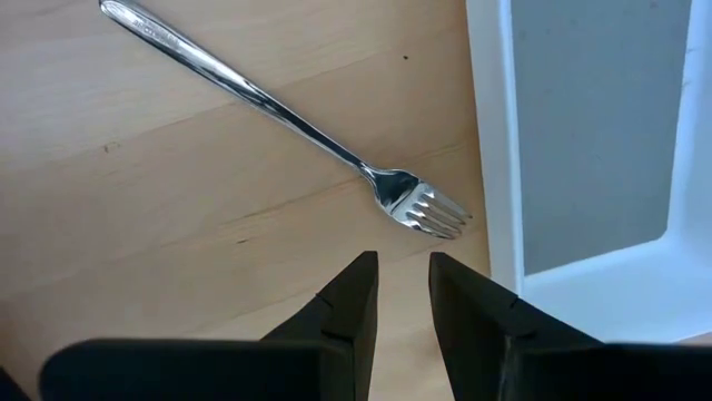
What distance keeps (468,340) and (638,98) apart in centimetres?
16.7

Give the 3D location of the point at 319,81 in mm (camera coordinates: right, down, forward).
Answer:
(-16, -50, 145)

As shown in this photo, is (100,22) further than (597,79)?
No

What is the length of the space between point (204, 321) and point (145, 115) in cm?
9.8

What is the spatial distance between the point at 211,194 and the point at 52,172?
6.1 centimetres

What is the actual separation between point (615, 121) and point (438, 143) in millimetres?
89

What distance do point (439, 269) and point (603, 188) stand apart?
0.142 m

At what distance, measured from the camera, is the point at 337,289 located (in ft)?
0.254

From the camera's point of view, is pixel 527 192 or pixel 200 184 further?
pixel 527 192

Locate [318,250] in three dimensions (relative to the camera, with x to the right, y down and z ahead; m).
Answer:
(-0.019, 0.021, 0.170)

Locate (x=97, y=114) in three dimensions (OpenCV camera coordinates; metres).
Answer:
(-0.101, -0.035, 0.138)

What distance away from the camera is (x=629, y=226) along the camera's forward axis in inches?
7.58

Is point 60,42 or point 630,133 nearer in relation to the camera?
point 60,42

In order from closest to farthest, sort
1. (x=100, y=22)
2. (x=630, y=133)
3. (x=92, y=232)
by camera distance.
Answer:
(x=100, y=22)
(x=92, y=232)
(x=630, y=133)

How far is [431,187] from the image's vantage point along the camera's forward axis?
16.4 cm

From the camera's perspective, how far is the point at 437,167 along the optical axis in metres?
0.165

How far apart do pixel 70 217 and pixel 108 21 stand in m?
0.080

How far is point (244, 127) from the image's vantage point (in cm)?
14.7

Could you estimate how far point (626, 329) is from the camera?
0.532 feet

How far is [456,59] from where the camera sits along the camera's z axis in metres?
0.150

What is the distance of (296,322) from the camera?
0.063 meters

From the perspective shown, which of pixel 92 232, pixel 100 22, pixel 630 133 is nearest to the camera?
pixel 100 22

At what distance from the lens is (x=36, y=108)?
0.441 feet
